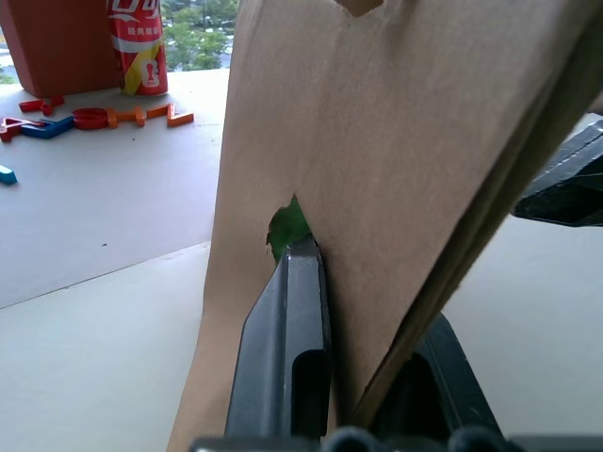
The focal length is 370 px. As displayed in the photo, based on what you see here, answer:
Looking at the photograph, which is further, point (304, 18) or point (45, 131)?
point (45, 131)

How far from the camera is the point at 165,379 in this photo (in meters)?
0.149

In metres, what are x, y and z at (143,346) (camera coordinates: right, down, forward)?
(-0.069, 0.052, 0.162)

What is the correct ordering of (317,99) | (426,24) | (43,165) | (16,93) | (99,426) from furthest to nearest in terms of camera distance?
(16,93)
(43,165)
(99,426)
(317,99)
(426,24)

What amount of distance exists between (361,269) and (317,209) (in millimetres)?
26

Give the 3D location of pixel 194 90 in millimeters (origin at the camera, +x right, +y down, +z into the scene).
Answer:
(-139, -181, 480)

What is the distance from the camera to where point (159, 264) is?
20.7 cm

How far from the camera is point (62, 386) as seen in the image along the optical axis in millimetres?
144

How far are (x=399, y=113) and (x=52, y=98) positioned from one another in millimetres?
456

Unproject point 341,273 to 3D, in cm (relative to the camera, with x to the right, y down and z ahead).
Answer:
(0.8, 0.9, 7.4)

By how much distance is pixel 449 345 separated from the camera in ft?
0.208

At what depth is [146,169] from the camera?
0.297 m

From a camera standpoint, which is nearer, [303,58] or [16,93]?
[303,58]

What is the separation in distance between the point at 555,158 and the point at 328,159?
0.078 meters

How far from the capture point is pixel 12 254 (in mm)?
205

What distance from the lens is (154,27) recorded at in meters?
0.405

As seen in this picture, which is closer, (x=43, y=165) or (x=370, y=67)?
(x=370, y=67)

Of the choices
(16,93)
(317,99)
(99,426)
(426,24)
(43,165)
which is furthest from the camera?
(16,93)

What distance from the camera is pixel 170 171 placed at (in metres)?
0.297

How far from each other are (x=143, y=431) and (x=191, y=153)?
0.810 ft

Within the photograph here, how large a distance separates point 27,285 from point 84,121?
22.2 cm

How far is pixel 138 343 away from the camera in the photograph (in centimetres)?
16.3

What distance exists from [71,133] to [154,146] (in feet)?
0.282
